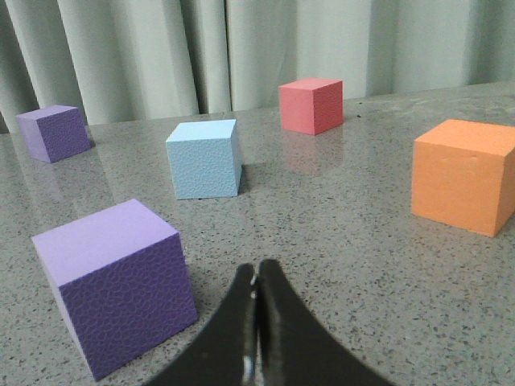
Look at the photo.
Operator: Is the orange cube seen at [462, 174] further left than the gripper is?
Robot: Nope.
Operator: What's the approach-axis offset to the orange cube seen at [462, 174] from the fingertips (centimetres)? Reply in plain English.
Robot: Depth-wise, along the approach, the orange cube seen at [462, 174] lies in front of the fingers by 16.1 centimetres.
